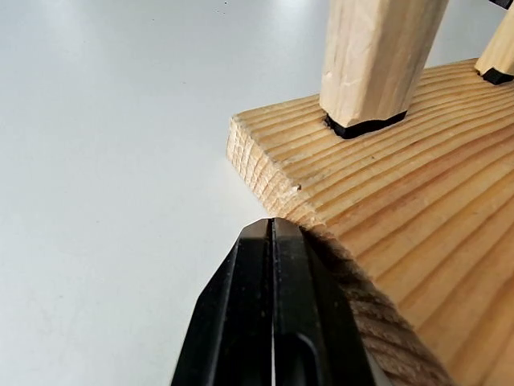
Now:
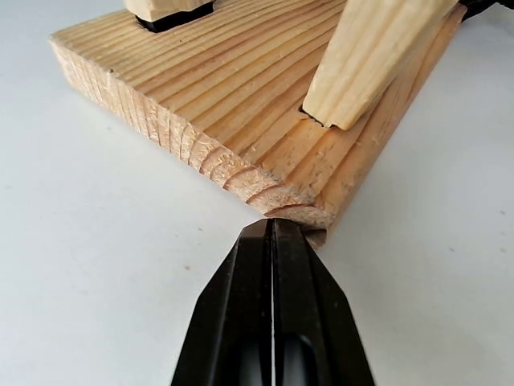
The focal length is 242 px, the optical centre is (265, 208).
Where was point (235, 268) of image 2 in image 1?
on the gripper
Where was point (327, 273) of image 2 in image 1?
on the gripper
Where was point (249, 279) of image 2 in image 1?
on the gripper
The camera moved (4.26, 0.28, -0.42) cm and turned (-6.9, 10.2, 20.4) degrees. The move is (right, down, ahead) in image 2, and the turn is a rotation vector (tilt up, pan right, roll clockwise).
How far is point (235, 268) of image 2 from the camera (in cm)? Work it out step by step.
Same point in image 1: it moves with the camera, so can't triangulate
Depth by eye ≈ 6.6 cm
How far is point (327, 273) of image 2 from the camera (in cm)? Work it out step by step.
Same point in image 1: it moves with the camera, so can't triangulate
Depth by eye ≈ 6.7 cm
